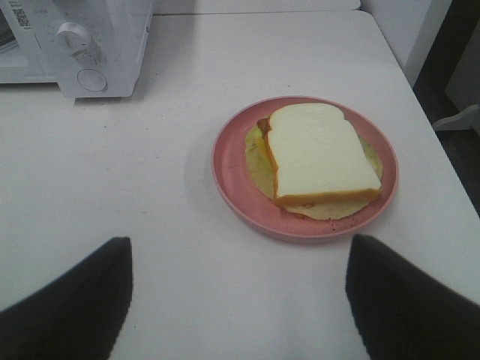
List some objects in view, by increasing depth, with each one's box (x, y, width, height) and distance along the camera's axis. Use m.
sandwich: [246, 103, 135, 117]; 0.396 m
pink plate: [212, 96, 186, 147]; 0.438 m
silver microwave: [0, 0, 154, 98]; 0.439 m

